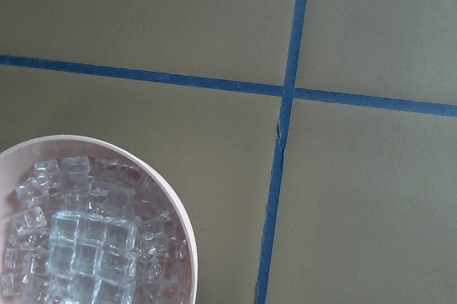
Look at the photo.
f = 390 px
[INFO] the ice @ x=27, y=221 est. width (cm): 2.6
